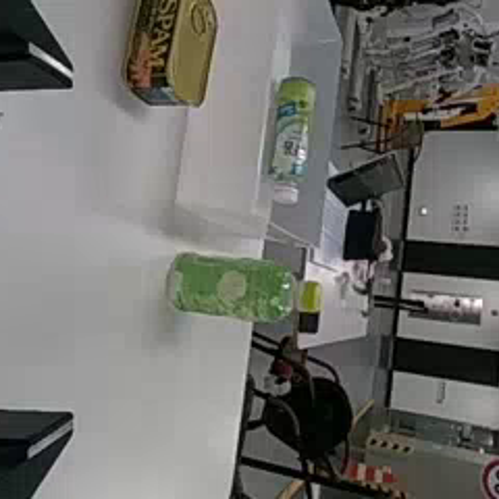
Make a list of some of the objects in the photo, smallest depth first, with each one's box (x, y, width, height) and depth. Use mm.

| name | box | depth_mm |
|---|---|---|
| yellow spam can | [125, 0, 93, 106] | 361 |
| green plastic bottle | [166, 254, 131, 68] | 435 |
| green canister | [270, 77, 46, 127] | 656 |
| black computer monitor | [326, 152, 79, 54] | 1458 |
| black office chair | [241, 333, 112, 166] | 1751 |

